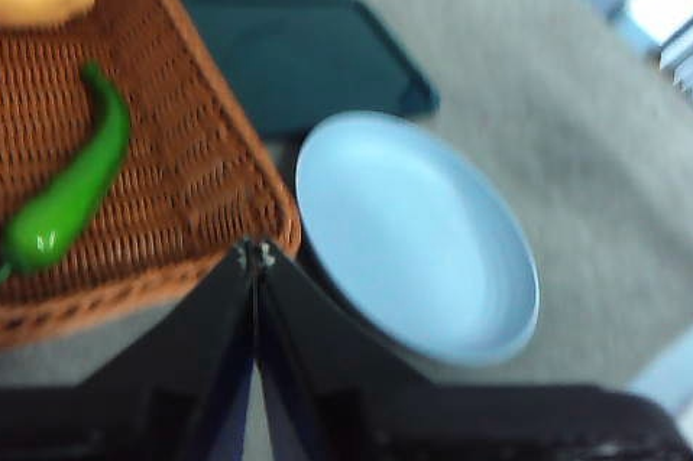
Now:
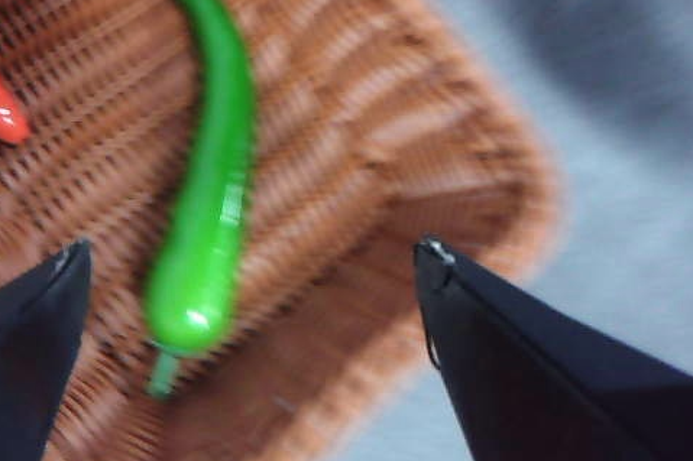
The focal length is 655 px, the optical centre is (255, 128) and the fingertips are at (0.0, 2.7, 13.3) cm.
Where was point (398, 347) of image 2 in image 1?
[181, 277]
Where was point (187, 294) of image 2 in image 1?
[42, 225]
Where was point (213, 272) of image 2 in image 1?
[64, 222]
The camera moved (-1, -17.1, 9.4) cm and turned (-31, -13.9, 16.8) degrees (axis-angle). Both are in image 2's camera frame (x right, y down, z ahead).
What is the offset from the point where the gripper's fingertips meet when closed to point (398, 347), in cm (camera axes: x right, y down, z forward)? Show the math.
Match in image 1: (181, 277)
Lens distortion: small
With the camera's turn undone = (181, 277) rotated by (31, 13.9, -16.8) degrees = (336, -93)
Disparity in y = -93 - 347 = -440 px
Pixels from centre = -93 - 128 = -221 px
Depth = (focal length * move down - pixels from centre * move ahead) / disparity = (655 * (-17.1) - (-221) * 9.4) / (-440) = (-11200.5 - (-2077.4)) / (-440) = -9123.1 / (-440) = 20.7 cm
Right of the camera = (x - centre x) * depth / focal length = (398 - 255) * 20.7 / 655 = 4.5 cm
Down from the camera = (y - centre y) * depth / focal length = (347 - 128) * 20.7 / 655 = 6.9 cm
Offset = (right, down, depth) - fingertips = (4.5, 6.9, 20.7) - (0.0, 2.7, 13.3) = (4.5, 4.2, 7.4) cm
Would the fingertips close on that exact spot? no
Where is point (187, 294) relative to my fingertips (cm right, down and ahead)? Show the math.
Match in image 1: (42, 225)
Lens distortion: small
With the camera's turn undone = (42, 225) rotated by (31, 13.9, -16.8) degrees = (187, -100)
Disparity in y = -100 - 294 = -394 px
Pixels from centre = -100 - 128 = -228 px
Depth = (focal length * move down - pixels from centre * move ahead) / disparity = (655 * (-17.1) - (-228) * 9.4) / (-394) = (-11200.5 - (-2143.2)) / (-394) = -9057.3 / (-394) = 23.0 cm
Right of the camera = (x - centre x) * depth / focal length = (187 - 255) * 23.0 / 655 = -2.4 cm
Down from the camera = (y - centre y) * depth / focal length = (294 - 128) * 23.0 / 655 = 5.8 cm
Offset = (right, down, depth) - fingertips = (-2.4, 5.8, 23.0) - (0.0, 2.7, 13.3) = (-2.4, 3.1, 9.7) cm
Would the fingertips close on that exact spot? no
